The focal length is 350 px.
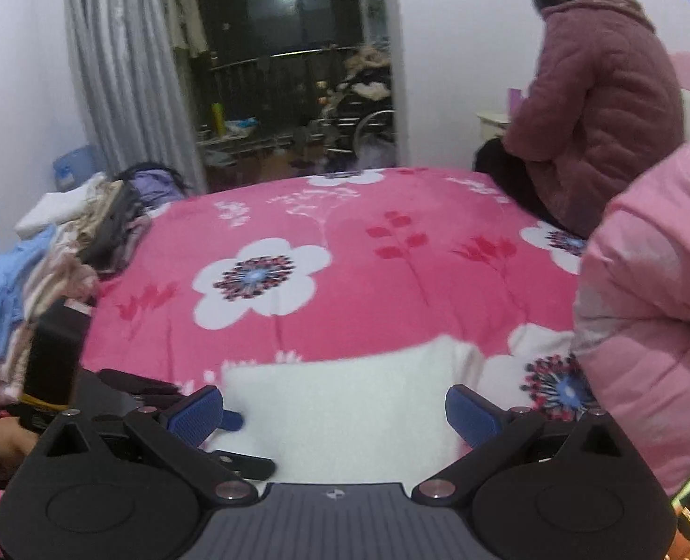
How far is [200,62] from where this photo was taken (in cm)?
237.1

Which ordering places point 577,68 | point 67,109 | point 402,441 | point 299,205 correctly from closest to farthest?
point 402,441 → point 577,68 → point 299,205 → point 67,109

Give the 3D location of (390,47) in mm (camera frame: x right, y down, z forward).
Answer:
(262, -1310, 1644)

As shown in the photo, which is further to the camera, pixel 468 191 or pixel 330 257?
pixel 468 191

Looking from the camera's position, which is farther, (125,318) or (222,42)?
(222,42)

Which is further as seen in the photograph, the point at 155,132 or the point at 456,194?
the point at 155,132

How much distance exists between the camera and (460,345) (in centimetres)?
27.0

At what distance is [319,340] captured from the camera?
0.421m

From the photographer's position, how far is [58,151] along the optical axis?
1239 millimetres

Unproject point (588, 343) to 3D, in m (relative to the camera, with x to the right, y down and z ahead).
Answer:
(0.248, 0.059, 0.288)

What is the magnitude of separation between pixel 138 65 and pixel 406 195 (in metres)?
1.434

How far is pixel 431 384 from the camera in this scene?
0.249 meters

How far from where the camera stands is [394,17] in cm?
144.0

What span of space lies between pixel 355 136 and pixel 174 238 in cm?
163.7

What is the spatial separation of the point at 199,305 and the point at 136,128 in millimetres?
1400

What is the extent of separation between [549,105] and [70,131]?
80.04 inches

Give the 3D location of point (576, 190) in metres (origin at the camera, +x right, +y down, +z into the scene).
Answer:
(0.461, -0.186, 0.574)

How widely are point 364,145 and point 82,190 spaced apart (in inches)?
66.53

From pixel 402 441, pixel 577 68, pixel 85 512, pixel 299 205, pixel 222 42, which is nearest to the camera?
pixel 85 512

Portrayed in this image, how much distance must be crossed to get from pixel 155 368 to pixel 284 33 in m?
3.251

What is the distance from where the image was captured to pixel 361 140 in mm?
2046

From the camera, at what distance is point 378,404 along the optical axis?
248mm

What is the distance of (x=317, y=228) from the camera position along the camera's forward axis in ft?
2.245
